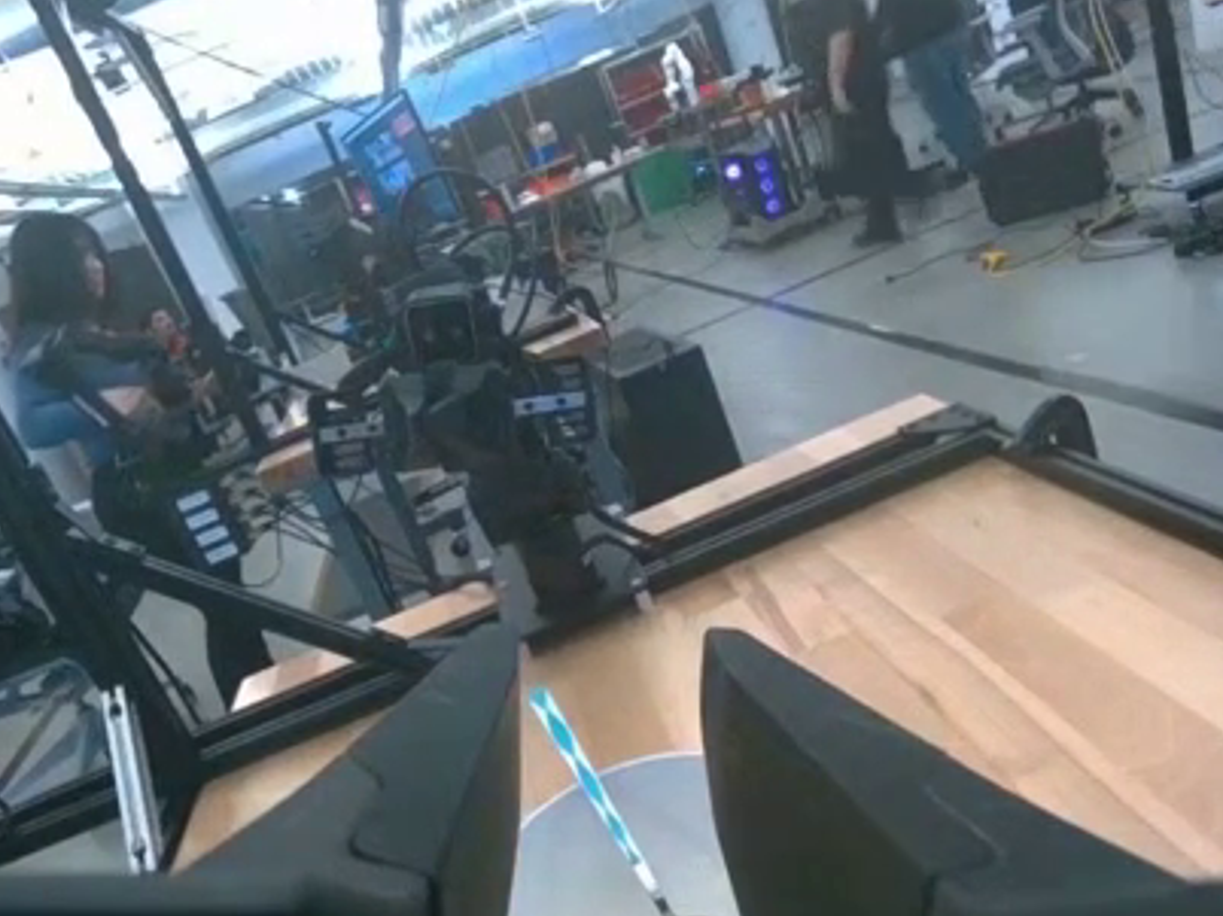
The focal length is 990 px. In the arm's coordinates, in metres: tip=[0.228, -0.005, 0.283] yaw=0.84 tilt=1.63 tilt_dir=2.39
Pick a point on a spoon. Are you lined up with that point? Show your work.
Spoon: at (616, 835)
Spot straight below the gripper: below the picture
Gap right in the picture ~ -0.060 m
Gap up in the picture ~ 0.307 m
Picture right, in the arm's axes = (cos(yaw), sin(yaw)) = (cos(0.84), sin(0.84)) = (0.667, 0.745)
Picture up, in the arm's axes = (-sin(yaw), cos(yaw)) = (-0.745, 0.667)
Move = gap right * picture right + gap up * picture up = -0.060 * (0.667, 0.745) + 0.307 * (-0.745, 0.667) = (-0.269, 0.160) m
New position = tip + move = (0.228, -0.005) + (-0.269, 0.160) = (-0.041, 0.155) m
Distance to move = sqrt((-0.269)**2 + 0.160**2) = 0.313 m
Lined up (within 0.02 m)? 0.313 >= 0.02, so no
